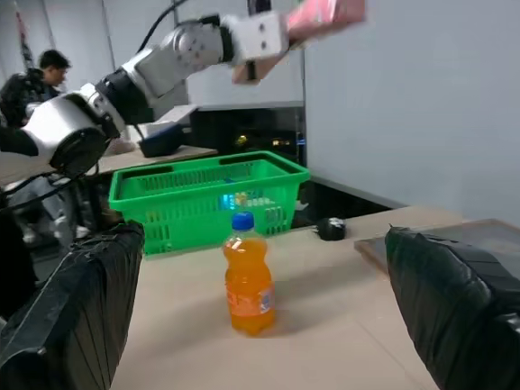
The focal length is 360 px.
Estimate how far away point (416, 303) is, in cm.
8.3
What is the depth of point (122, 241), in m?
0.086
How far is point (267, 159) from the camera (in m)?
0.865
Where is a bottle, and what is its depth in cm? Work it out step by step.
Pixel: (248, 276)
Opposite edges: (242, 212), (254, 335)
Apparent size = sqrt((254 - 242)^2 + (335 - 212)^2) = 124 px
Actual size: about 14.9 cm
Distance = focal length * actual size / apparent size = 360 * 14.9 / 124 = 43.3 cm
